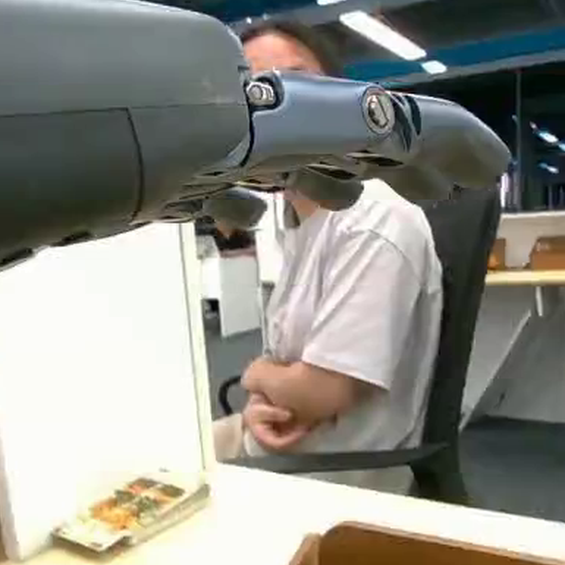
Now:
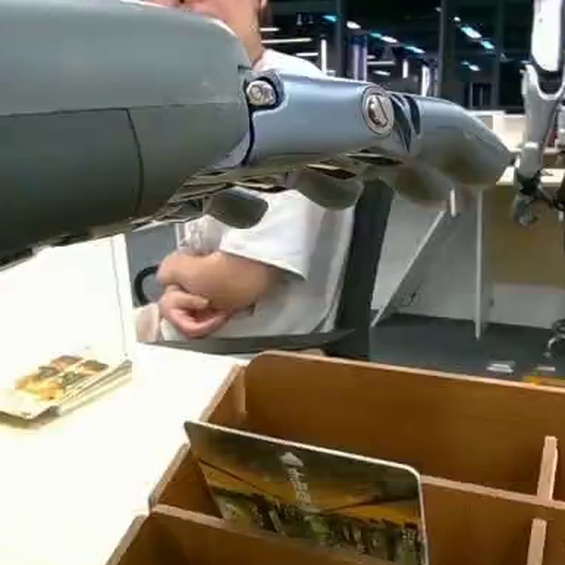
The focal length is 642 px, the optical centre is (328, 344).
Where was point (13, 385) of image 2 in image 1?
[88, 512]
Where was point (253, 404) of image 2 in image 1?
out of view
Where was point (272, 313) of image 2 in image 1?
[355, 426]
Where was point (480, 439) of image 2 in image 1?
out of view
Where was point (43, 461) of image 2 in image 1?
out of view
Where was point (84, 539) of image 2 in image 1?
out of view
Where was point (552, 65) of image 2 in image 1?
out of view
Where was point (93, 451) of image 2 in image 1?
out of view
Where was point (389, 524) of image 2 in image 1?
out of view
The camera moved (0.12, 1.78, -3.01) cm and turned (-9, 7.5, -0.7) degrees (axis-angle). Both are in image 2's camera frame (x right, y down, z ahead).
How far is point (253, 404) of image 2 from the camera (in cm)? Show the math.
Same point in image 1: out of view, so can't triangulate
Depth by eye ~ 21.1 cm
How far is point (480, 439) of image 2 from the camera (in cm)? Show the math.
Same point in image 1: out of view, so can't triangulate
Depth by eye ~ 18.5 cm
